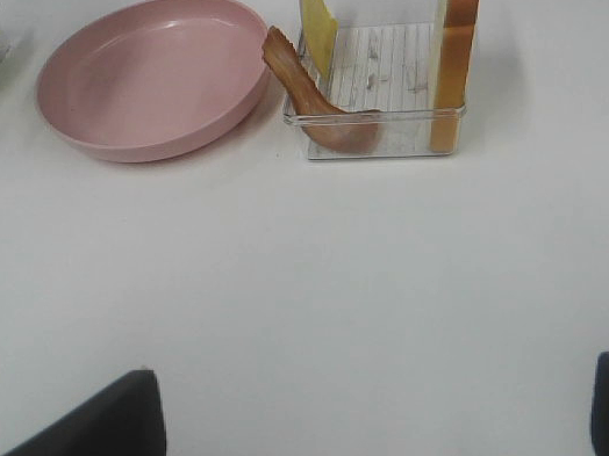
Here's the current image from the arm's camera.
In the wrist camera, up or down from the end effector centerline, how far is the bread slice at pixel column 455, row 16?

up by 0.078 meters

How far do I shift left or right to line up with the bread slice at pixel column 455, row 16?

right by 0.058 meters

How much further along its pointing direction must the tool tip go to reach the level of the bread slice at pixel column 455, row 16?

~0.280 meters

